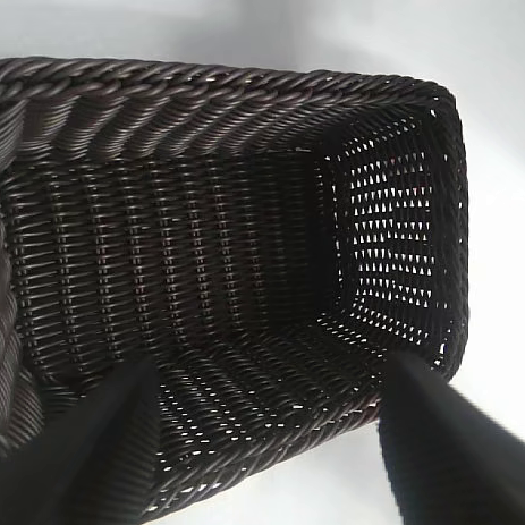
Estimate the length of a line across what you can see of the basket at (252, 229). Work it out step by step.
True size ≈ 19.0 cm
Edges: (192, 64), (196, 500)
Size in pixels = sqrt((196 - 192)^2 + (500 - 64)^2) = 436 px
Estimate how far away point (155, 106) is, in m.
0.257
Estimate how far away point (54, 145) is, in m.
0.300
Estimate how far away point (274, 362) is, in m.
0.362
